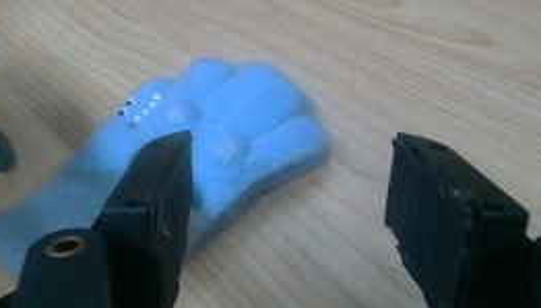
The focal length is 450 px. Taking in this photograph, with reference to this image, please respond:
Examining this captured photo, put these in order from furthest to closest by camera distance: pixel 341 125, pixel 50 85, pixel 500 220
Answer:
pixel 50 85 > pixel 341 125 > pixel 500 220

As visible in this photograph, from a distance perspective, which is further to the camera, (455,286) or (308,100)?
(308,100)

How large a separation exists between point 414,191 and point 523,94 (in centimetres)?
14.2

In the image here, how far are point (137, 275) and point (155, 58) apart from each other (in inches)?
6.97

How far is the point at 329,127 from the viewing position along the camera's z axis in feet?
0.665

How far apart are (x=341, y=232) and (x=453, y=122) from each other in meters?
0.071

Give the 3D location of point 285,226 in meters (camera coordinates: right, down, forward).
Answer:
(0.006, 0.029, 0.181)

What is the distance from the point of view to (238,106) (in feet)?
0.620

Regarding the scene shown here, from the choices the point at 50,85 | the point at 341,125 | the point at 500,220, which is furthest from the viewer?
the point at 50,85

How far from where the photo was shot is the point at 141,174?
0.084 m

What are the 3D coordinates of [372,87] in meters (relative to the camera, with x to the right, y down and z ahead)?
(0.047, -0.031, 0.211)

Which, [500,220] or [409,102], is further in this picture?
[409,102]

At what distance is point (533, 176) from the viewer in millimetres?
182

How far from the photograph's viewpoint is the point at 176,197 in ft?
0.290

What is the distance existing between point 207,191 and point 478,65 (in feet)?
0.457

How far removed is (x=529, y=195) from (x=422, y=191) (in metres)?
0.115

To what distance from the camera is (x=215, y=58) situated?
21.1 centimetres

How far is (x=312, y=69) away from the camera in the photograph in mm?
220

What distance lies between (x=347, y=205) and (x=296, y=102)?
50mm

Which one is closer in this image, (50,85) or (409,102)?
(409,102)

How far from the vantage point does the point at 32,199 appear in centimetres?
17.4

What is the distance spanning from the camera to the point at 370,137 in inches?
7.79

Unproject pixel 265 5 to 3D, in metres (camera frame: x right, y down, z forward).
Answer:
(-0.003, -0.082, 0.246)
